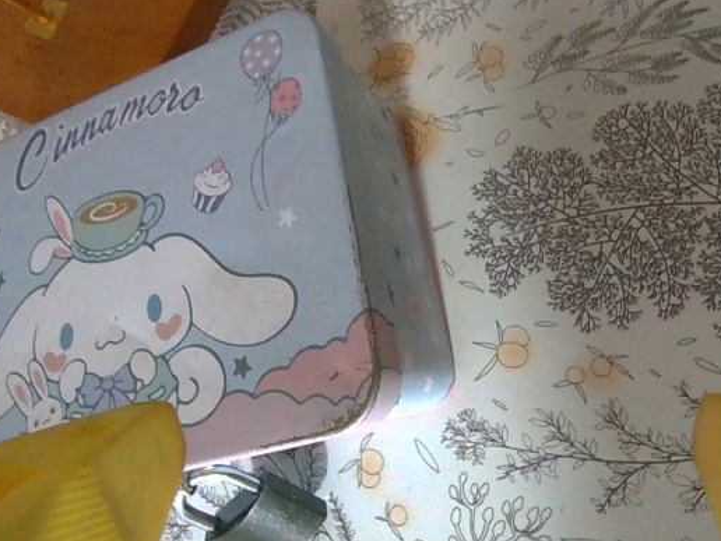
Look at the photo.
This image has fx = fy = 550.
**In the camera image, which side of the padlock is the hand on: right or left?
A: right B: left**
A

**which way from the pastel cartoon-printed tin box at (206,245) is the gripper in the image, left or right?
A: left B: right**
B

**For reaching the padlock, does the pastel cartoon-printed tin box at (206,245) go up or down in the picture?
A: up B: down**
B

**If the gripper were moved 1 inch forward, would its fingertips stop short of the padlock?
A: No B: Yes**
B

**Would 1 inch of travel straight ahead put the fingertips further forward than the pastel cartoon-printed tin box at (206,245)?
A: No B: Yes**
A

